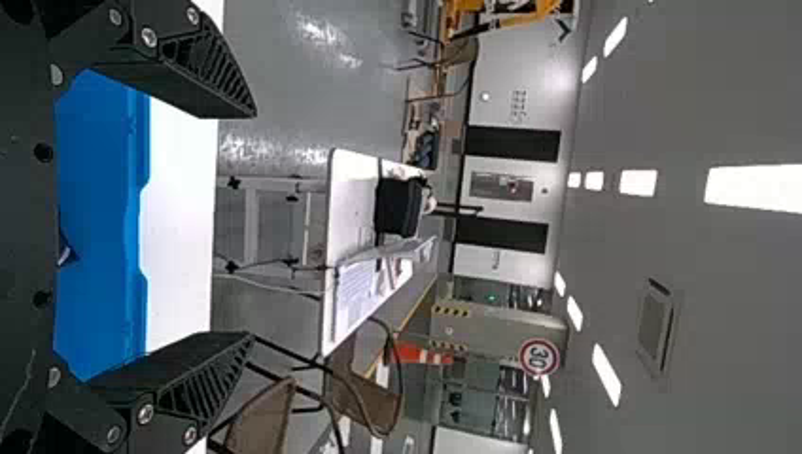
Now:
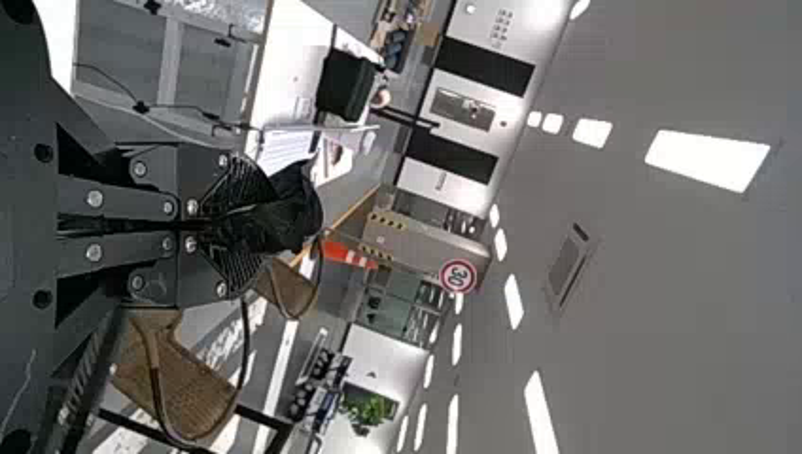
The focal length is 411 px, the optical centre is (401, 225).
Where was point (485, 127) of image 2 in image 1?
[527, 198]
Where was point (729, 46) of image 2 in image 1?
[753, 76]
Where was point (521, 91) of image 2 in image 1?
[553, 157]
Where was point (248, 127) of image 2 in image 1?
[325, 267]
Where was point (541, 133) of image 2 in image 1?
[586, 192]
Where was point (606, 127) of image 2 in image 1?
[651, 175]
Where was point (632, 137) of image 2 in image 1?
[684, 179]
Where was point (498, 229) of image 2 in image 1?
[568, 298]
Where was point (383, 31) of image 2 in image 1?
[412, 137]
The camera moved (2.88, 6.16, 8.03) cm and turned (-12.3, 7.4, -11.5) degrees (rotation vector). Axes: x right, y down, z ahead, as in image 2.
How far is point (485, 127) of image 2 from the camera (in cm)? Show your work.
Match in image 1: (527, 198)
Lens distortion: small
With the camera's turn undone = (527, 198) rotated by (12.3, -7.4, 11.5) degrees = (486, 130)
Parallax in y = 130 - 127 = 3 px, too small to triangulate
Depth ≈ 859.4 cm
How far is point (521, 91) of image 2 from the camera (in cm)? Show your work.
Match in image 1: (553, 157)
Lens distortion: small
With the camera's turn undone = (553, 157) rotated by (12.3, -7.4, 11.5) degrees = (521, 95)
Parallax in y = 95 - 91 = 4 px, too small to triangulate
Depth ≈ 841.2 cm
